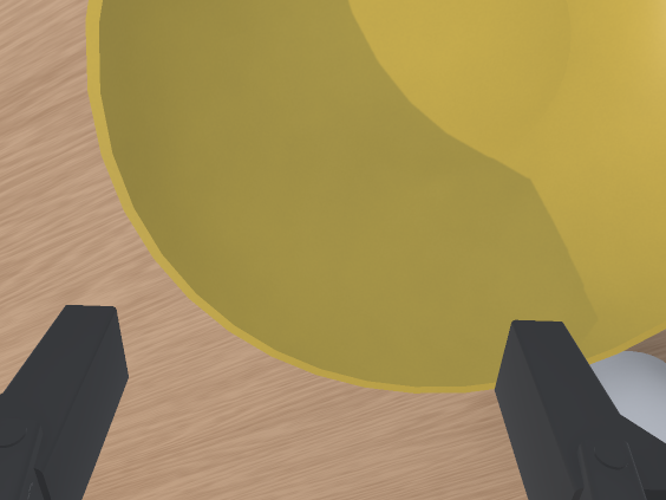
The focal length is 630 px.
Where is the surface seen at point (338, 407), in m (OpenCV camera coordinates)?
(0.002, 0.071, 0.284)

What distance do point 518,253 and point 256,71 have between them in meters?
0.108

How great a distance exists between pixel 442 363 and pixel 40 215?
153 mm

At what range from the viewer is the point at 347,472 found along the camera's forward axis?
31.0cm

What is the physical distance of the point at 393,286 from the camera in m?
0.221

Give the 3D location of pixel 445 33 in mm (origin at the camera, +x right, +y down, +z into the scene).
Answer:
(34, -65, 191)

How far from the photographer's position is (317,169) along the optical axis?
212mm

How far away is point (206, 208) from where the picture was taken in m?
0.191

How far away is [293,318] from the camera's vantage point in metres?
0.205

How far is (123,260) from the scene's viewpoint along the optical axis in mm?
237

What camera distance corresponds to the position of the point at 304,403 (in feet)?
0.927

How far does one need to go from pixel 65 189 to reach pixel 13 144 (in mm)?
22

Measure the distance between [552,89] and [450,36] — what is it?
0.125ft

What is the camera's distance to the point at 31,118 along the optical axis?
0.205 meters
